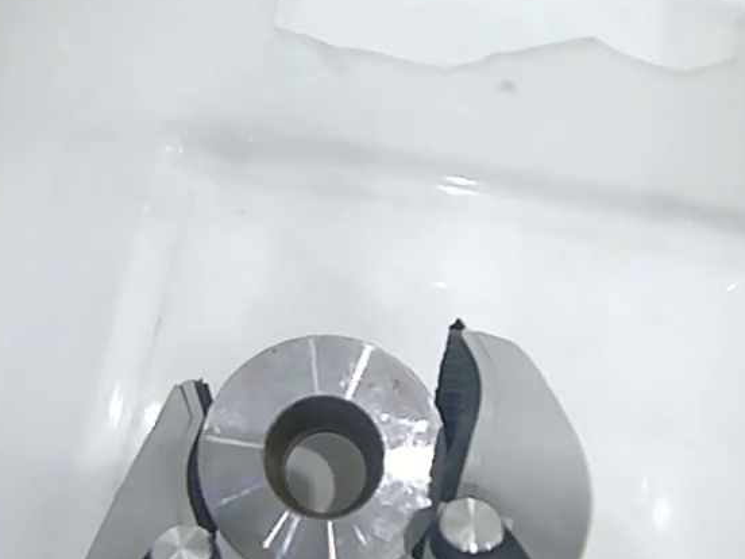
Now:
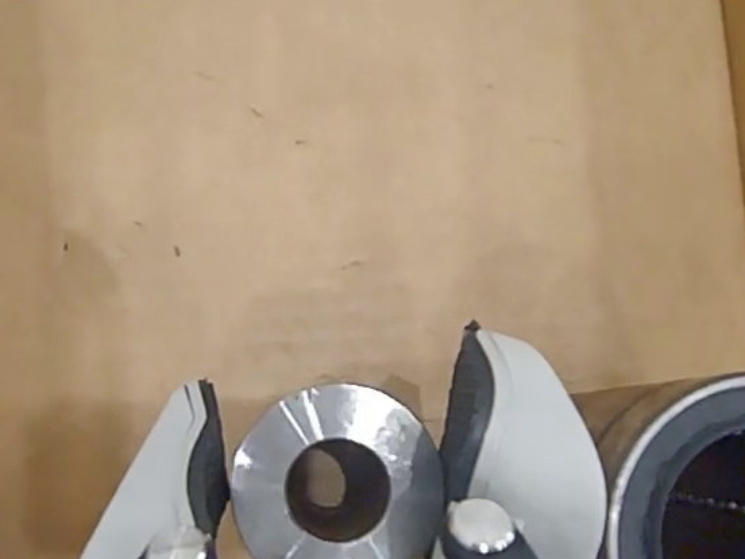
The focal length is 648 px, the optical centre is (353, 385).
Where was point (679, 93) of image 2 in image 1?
out of view
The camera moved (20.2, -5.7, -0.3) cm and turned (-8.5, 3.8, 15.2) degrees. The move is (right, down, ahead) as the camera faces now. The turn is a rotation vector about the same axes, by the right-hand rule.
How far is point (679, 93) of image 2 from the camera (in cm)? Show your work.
In image 1: out of view, so can't triangulate
Depth ≈ 17.2 cm
